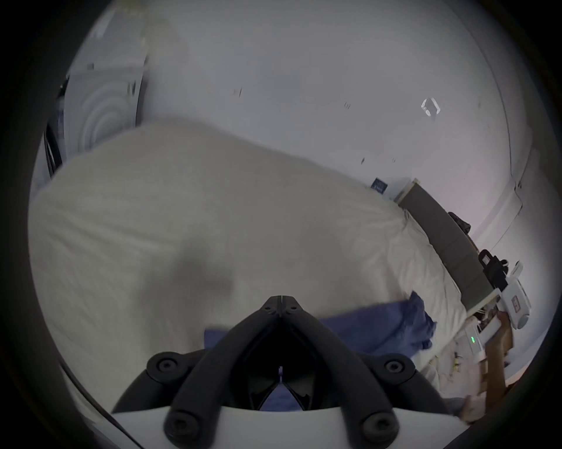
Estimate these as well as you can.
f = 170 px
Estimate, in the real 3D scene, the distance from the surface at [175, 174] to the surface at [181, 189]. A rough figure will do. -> 7 cm
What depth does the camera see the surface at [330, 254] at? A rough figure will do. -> 42 cm
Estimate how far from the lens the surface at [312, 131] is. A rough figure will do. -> 95 cm
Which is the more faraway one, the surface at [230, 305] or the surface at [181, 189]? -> the surface at [181, 189]
